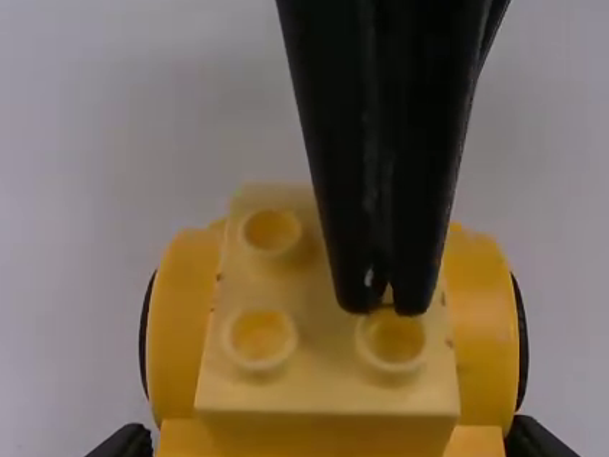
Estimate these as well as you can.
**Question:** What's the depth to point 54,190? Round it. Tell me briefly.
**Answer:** The camera is separated from point 54,190 by 14 cm.

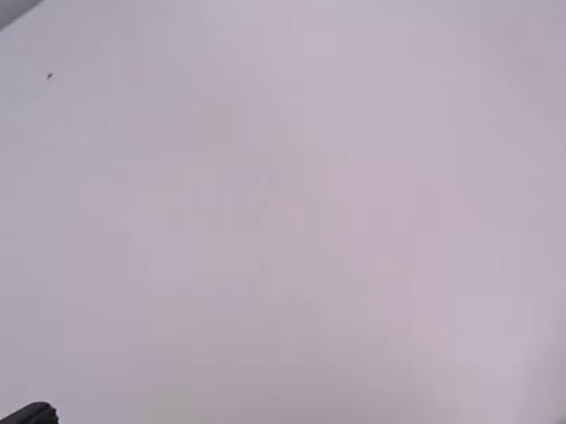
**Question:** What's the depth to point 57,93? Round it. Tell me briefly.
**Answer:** The camera is separated from point 57,93 by 32 cm.

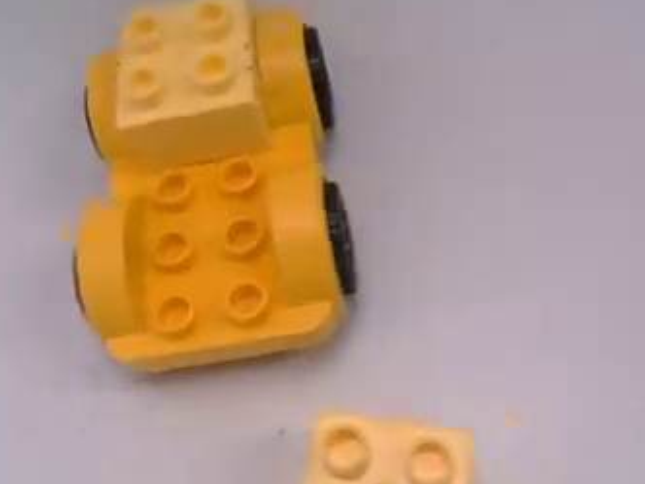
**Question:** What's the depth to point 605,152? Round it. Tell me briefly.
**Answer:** The camera is separated from point 605,152 by 19 cm.

